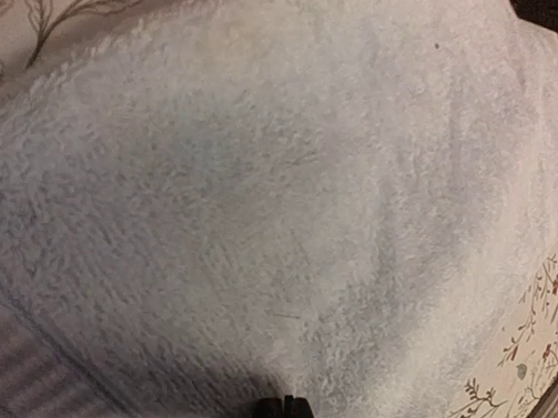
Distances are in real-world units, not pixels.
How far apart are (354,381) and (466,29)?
0.140m

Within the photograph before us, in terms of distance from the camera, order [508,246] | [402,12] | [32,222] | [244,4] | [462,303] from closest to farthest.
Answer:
[32,222] < [244,4] < [402,12] < [462,303] < [508,246]

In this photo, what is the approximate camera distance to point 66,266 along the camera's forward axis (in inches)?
2.54

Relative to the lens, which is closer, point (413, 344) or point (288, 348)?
point (288, 348)

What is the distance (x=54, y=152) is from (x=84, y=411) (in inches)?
2.16

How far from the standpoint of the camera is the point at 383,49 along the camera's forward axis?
0.106m

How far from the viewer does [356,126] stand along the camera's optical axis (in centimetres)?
10.2

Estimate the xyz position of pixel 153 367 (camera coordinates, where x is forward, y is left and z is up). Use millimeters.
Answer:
(74, 27, -34)

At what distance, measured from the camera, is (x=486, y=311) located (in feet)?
0.476

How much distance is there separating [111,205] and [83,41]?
41 mm

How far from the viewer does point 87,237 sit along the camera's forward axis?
67mm

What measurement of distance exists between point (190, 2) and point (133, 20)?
0.015 metres

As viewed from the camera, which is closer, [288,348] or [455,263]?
[288,348]

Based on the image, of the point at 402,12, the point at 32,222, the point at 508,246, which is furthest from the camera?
the point at 508,246

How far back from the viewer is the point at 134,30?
0.071m

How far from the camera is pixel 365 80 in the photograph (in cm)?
10.3

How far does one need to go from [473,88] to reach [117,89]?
128mm

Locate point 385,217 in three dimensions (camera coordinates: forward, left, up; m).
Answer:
(0.107, -0.031, -0.002)

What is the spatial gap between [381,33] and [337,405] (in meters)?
0.113

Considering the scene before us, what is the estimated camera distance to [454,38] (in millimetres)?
126

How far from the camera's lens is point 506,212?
14.5cm

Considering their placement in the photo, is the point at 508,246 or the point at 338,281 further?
the point at 508,246

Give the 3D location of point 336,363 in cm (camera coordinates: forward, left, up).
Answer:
(10.0, -1.6, -4.4)
